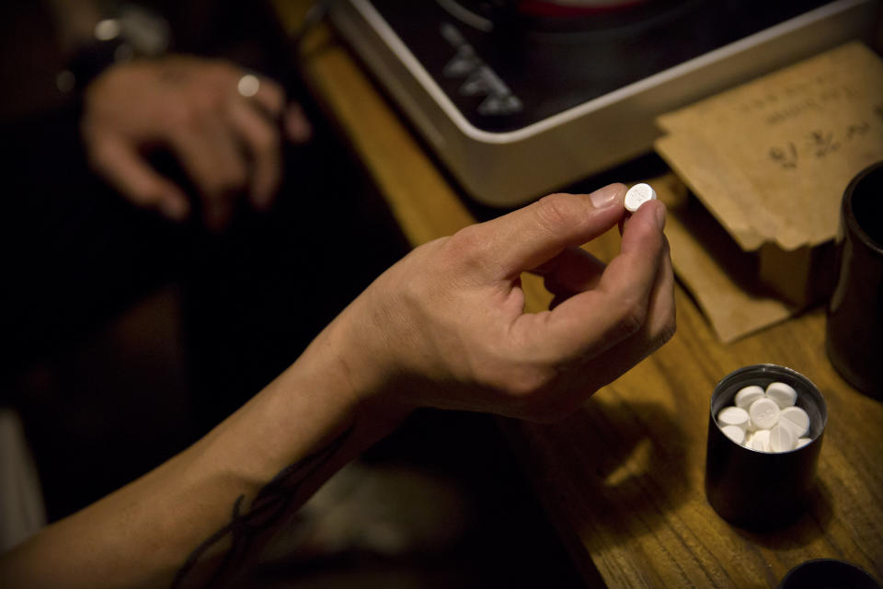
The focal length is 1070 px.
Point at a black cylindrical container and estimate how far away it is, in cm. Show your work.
Pixel: (762, 471)
Opposite edges: (750, 528), (777, 366)
Apparent size = √((777 − 750)² + (528 − 366)²) = 164 px
Real size ≈ 5.7 cm
Depth = focal length × real size / apparent size = 1070 × 5.7 / 164 = 37.2 cm
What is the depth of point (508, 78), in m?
0.489
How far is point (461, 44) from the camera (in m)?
0.508
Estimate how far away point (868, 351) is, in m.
0.396
